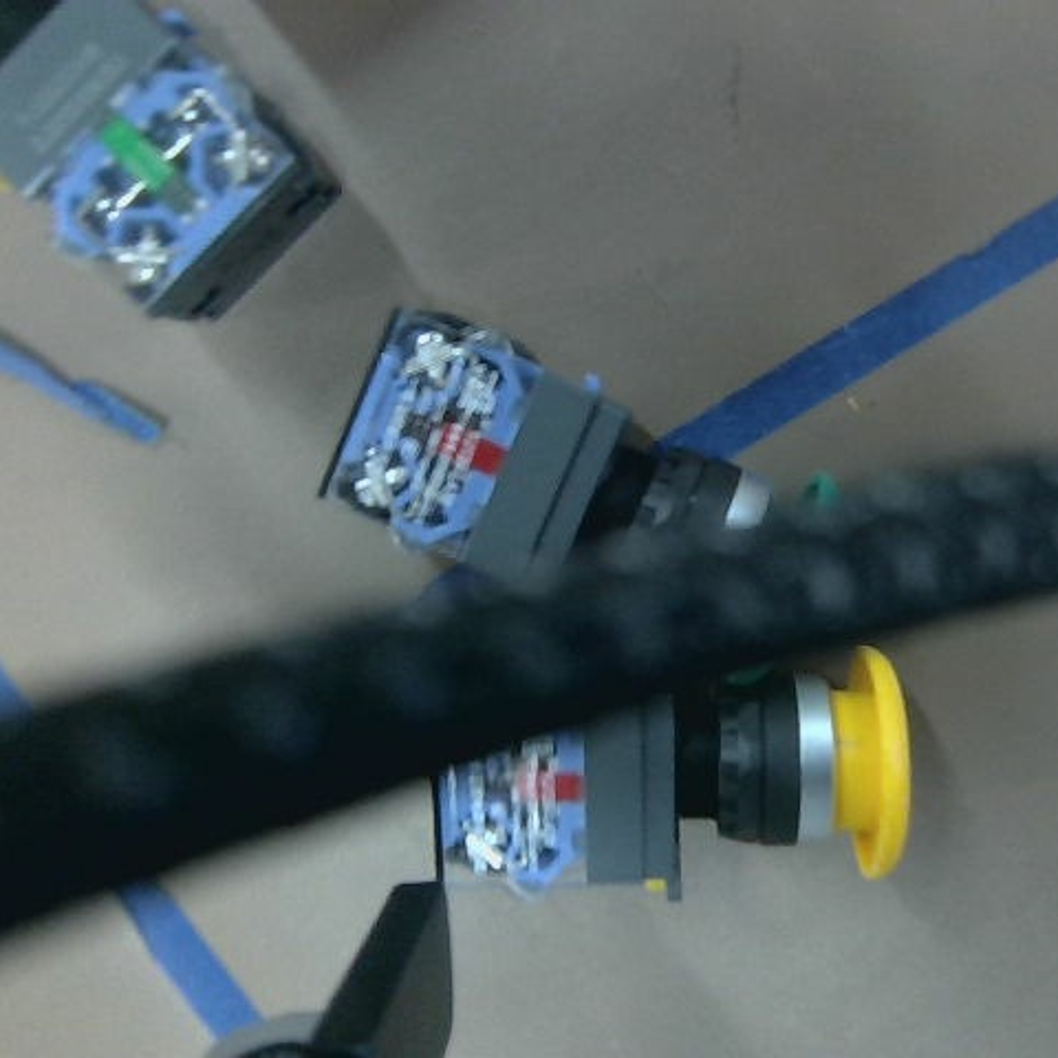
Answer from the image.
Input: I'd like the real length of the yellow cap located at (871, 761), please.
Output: Looks like 0.040 m.
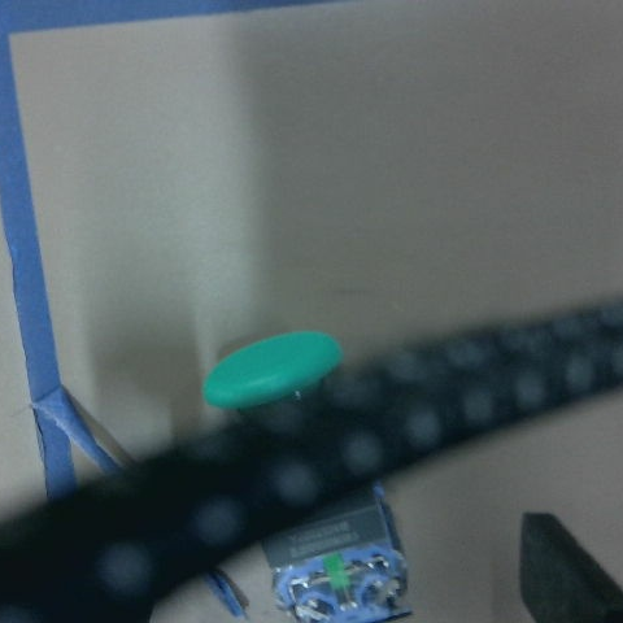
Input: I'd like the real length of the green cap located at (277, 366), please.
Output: Looks like 0.038 m.
